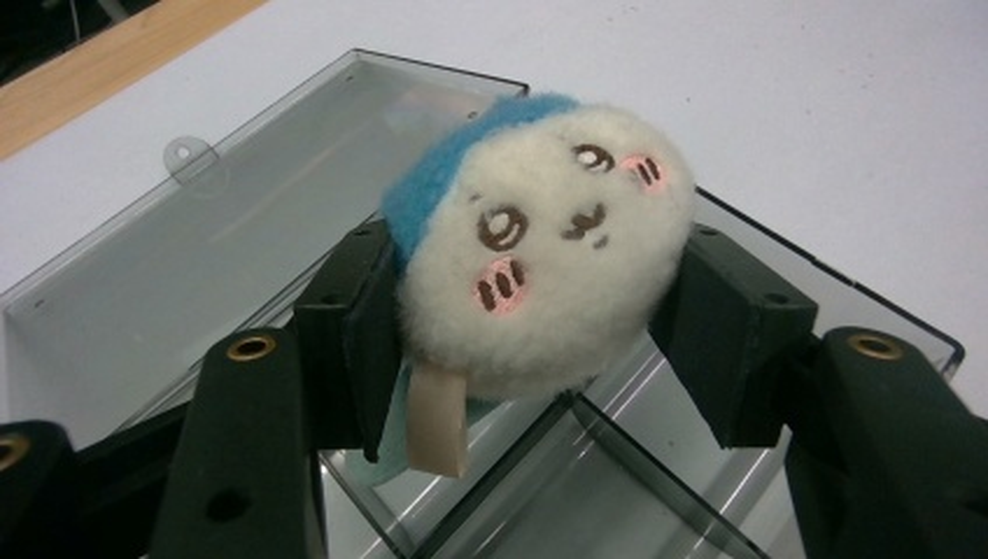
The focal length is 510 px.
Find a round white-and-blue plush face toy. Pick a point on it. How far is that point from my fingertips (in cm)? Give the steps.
Where the fingertips would meet: pixel (540, 308), depth: about 11.2 cm
Round white-and-blue plush face toy: pixel (539, 208), depth: about 7.5 cm
Ahead = object depth - fingertip depth = 7.5 - 11.2 = -3.7 cm
Right of the fingertips: about -0.4 cm
Down from the fingertips: about -1.7 cm
Distance = sqrt(ahead^2 + right^2 + down^2) = sqrt((-3.7)^2 + (-0.4)^2 + (-1.7)^2) = 4.1 cm
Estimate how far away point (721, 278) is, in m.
0.08
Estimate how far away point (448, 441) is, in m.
0.08
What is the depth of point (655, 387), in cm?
15.6
